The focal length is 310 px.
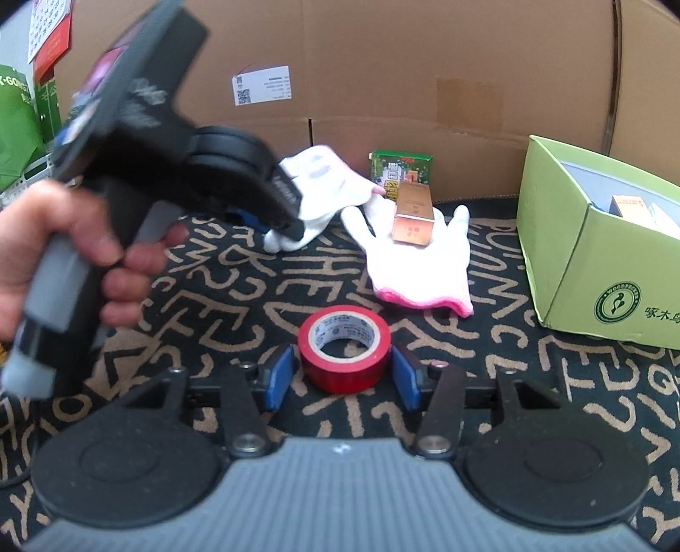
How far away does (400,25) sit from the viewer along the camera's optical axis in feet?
0.765

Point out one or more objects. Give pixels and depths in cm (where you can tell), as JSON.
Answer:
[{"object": "red tape roll", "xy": [344, 348], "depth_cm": 15.4}, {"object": "lime-green open box", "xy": [616, 289]}, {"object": "copper-coloured box", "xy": [415, 212], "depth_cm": 24.4}]

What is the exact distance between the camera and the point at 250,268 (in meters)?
0.235

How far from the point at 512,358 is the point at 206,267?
8.95 inches

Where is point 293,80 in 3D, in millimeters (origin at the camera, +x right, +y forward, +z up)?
(-53, 298, 214)

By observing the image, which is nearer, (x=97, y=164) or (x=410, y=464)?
(x=410, y=464)

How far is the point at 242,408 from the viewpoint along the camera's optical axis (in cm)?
6.9

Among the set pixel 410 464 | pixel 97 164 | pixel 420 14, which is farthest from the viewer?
pixel 420 14

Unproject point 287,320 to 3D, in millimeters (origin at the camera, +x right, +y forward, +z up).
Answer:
(-32, 189, -28)

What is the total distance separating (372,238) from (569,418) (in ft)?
0.646

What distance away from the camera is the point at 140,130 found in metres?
0.086

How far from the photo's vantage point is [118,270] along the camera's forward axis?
10.9 cm

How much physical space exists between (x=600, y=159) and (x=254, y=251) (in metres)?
0.335

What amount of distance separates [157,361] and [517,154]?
359 mm

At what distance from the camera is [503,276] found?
0.221m

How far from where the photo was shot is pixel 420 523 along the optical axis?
0.037 m

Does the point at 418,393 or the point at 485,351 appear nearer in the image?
the point at 418,393

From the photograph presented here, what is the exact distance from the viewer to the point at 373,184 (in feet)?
0.933
